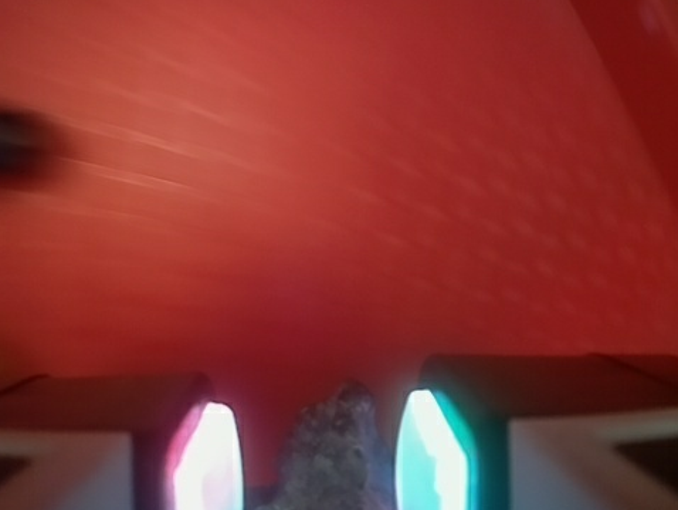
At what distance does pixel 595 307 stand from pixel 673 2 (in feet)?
0.27

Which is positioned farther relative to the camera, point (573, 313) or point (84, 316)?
point (573, 313)

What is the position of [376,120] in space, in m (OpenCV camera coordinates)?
(0.009, -0.032, 0.111)

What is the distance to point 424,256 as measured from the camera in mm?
117

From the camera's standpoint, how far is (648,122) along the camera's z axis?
128mm

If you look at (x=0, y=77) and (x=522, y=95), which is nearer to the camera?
(x=0, y=77)

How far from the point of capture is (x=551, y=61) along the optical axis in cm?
12.2

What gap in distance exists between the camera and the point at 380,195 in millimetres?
113

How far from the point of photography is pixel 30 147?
0.293 feet

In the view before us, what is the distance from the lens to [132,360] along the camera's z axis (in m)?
0.10

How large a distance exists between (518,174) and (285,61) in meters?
0.07

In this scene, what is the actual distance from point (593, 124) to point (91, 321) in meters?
0.14

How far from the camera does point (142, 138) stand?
0.316 ft

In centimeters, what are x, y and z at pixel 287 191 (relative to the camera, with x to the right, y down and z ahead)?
(-1.2, -1.5, 10.6)

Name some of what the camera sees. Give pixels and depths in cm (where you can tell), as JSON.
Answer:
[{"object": "rock", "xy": [326, 478]}, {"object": "tray floor", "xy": [295, 164], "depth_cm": 10.6}]

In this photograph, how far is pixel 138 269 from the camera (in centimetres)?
9.8

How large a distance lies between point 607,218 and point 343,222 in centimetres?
7.5

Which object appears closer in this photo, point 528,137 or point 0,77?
point 0,77
